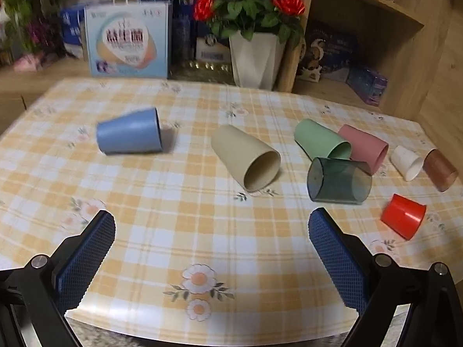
If you faced the camera, which of your ears, right or left, would be nearer to the pink cup seen at column 365, row 148?
A: left
B: right
-> A: left
Reading the scene left to right like a line of text, which comes first, the blue cup seen at column 129, row 137 or the red cup seen at column 404, row 215?
A: the red cup
B: the blue cup
-> B: the blue cup
If this photo were flipped upside down, would the boxed product appear below the green cup seen at column 320, row 140?
A: no
B: yes
-> B: yes
Reading the picture like a line of English text, which of the boxed product or the pink cup seen at column 365, row 148 would you reach last?
A: the pink cup
B: the boxed product
-> A: the pink cup
If you flipped this picture across its horizontal axis, on which side of the beige cup seen at column 245, row 162 would the small white cup seen at column 407, row 162 be: left or right?
A: right
B: left
-> A: right
Would pushing the green cup seen at column 320, row 140 to the right, as seen from the camera, move it toward the red cup seen at column 404, row 215?
A: yes
B: no
-> A: yes
